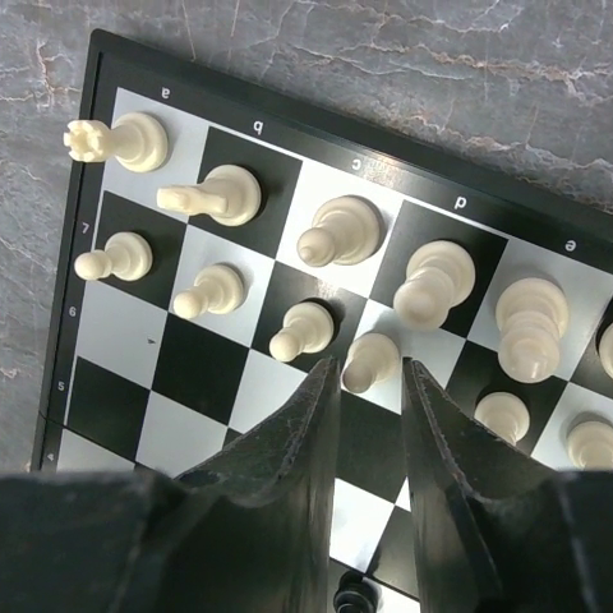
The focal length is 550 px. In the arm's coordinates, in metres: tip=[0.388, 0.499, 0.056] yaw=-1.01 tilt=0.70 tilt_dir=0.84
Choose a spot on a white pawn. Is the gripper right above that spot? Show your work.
White pawn: pixel (370, 356)
Going straight down, the gripper lands at: (378, 360)
Offset right in the picture ≈ -0.002 m
Offset up in the picture ≈ 0.000 m
Picture right, in the arm's axes = (cos(yaw), sin(yaw)) = (cos(-1.01), sin(-1.01)) = (0.532, -0.847)
Picture up, in the arm's axes = (-sin(yaw), cos(yaw)) = (0.847, 0.532)
Move = offset right × picture right + offset up × picture up = -0.002 × (0.532, -0.847) + 0.000 × (0.847, 0.532) = (-0.001, 0.002) m
Target = tip + move = (0.388, 0.499) + (-0.001, 0.002) = (0.387, 0.501) m
Length of the move = √((-0.001)² + 0.002²) = 0.002 m
Lined up (within 0.02 m)? 0.002 < 0.02, so yes
